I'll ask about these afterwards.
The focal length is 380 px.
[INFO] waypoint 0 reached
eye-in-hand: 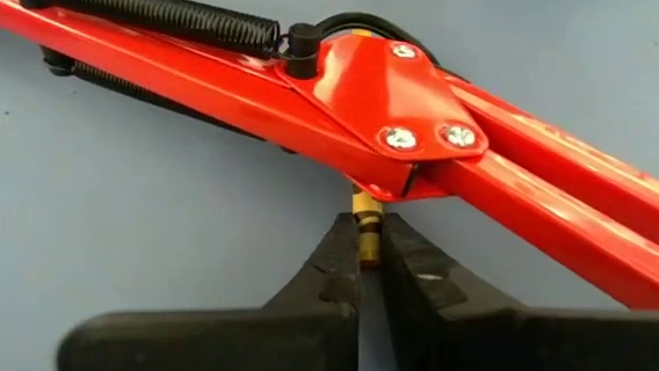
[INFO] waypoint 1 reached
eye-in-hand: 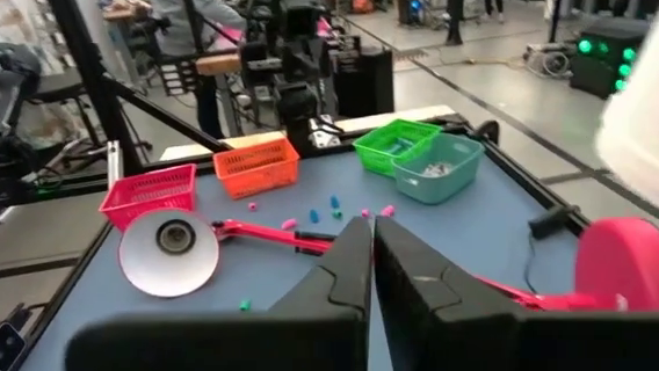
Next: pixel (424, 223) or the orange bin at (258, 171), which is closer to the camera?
pixel (424, 223)

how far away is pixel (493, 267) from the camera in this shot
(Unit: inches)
~19.1 inches

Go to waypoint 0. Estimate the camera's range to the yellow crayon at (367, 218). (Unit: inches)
~4.0 inches

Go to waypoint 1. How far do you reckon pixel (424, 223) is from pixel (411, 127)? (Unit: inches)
~10.9 inches

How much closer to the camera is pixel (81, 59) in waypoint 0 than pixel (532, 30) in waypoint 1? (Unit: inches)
186.4 inches

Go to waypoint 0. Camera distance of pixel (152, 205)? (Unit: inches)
~4.3 inches

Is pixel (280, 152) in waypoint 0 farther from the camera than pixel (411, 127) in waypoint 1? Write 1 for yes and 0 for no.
0

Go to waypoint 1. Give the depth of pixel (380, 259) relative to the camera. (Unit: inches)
~3.7 inches

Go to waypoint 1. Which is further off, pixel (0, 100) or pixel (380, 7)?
pixel (380, 7)

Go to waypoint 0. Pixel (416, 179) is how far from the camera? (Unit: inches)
~3.3 inches

